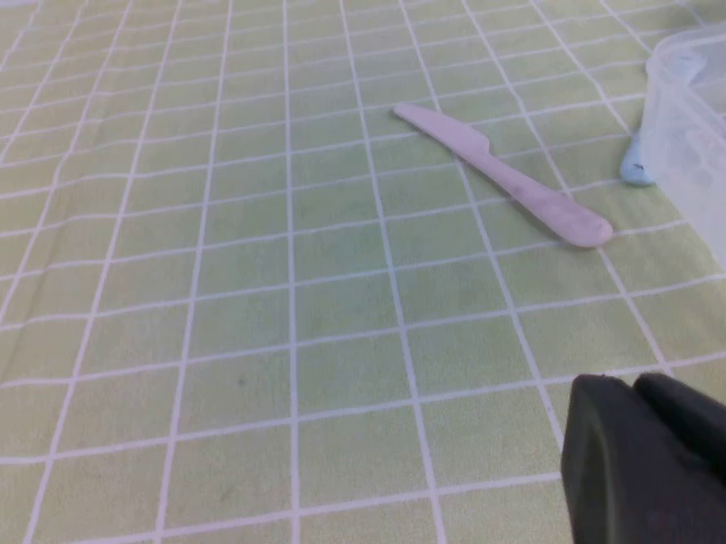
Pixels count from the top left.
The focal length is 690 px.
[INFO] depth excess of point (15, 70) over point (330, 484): 34.3 cm
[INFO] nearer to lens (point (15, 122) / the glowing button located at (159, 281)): not in the image
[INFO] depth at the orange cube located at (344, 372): can't see any orange cube
